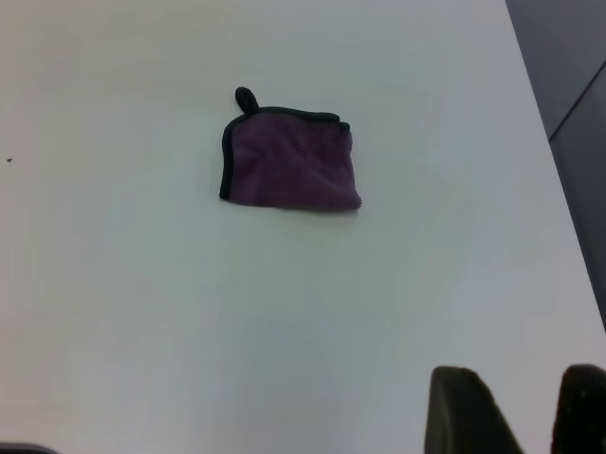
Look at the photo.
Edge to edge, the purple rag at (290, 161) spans 12 cm.
